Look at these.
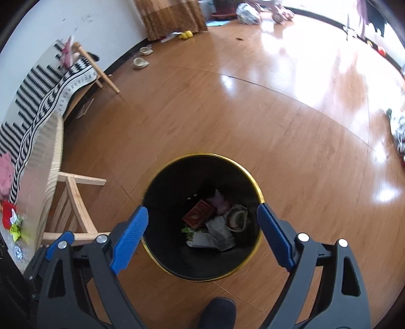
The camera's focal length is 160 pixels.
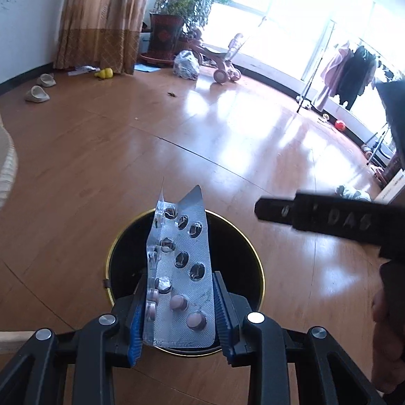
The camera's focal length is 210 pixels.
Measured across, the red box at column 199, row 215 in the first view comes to six centimetres.
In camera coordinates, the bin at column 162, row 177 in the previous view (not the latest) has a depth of thirty-two centimetres.
